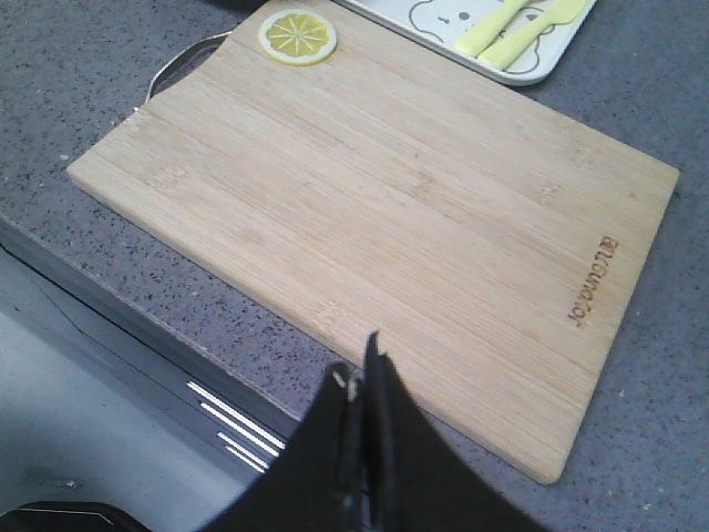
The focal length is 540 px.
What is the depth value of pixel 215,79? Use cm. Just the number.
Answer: 38.3
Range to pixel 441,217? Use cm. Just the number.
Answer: 34.3
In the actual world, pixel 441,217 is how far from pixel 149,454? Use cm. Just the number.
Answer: 82.2
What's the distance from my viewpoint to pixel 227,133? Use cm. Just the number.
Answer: 36.1
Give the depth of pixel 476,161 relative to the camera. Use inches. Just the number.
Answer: 14.5
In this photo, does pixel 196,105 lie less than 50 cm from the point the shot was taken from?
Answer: Yep
